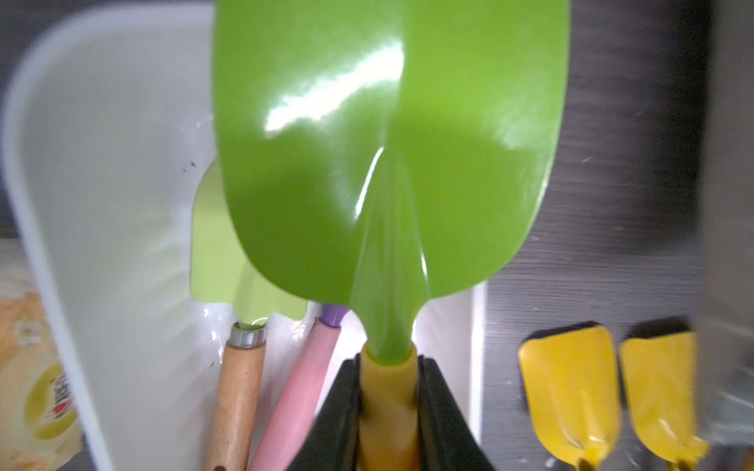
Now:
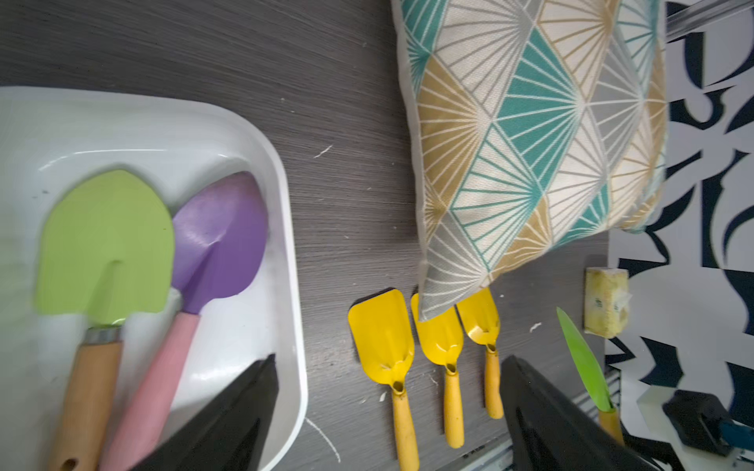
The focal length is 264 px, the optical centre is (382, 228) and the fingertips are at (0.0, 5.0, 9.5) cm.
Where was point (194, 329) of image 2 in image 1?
[333, 346]
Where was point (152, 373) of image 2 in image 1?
[290, 391]
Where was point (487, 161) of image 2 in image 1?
out of view
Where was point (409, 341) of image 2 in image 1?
[615, 407]
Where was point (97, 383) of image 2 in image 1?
[242, 390]
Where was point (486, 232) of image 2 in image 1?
out of view
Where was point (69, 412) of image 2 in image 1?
[218, 416]
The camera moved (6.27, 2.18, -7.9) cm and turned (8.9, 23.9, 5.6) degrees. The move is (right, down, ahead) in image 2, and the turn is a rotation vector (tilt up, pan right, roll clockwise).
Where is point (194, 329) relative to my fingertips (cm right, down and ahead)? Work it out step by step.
Same point in image 1: (333, 346)
Lens distortion: small
Corrected for the turn = (333, 346) rotated by (-8.9, -23.9, -5.6) degrees = (208, 441)
Parallax in y = 441 − 329 = 112 px
Pixels from centre = 441 − 228 = 213 px
Depth = (focal length × move down − pixels from centre × move ahead) / parallax = (264 × 2.18 − 213 × (-7.9)) / 112 = (575.52 − (-1682.7)) / 112 = 2258.22 / 112 = 20.2 cm
Right of the camera ≈ -14.4 cm
Down from the camera ≈ 7.3 cm
From the fingertips = (right, down, depth) − fingertips = (-14.4, 7.3, 20.2) − (0.0, 5.0, 9.5) = (-14.4, 2.3, 10.7) cm
Between the fingers? no
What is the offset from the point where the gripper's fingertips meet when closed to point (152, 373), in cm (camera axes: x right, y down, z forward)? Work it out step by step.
Same point in image 1: (290, 391)
Lens distortion: small
Corrected for the turn = (290, 391) rotated by (-8.9, -23.9, -5.6) degrees = (135, 538)
Parallax in y = 538 − 373 = 165 px
Pixels from centre = 538 − 228 = 310 px
Depth = (focal length × move down − pixels from centre × move ahead) / parallax = (264 × 2.18 − 310 × (-7.9)) / 165 = (575.52 − (-2449)) / 165 = 3024.52 / 165 = 18.3 cm
Right of the camera ≈ -16.0 cm
Down from the camera ≈ 9.4 cm
From the fingertips = (right, down, depth) − fingertips = (-16.0, 9.4, 18.3) − (0.0, 5.0, 9.5) = (-16.0, 4.4, 8.8) cm
Between the fingers? no
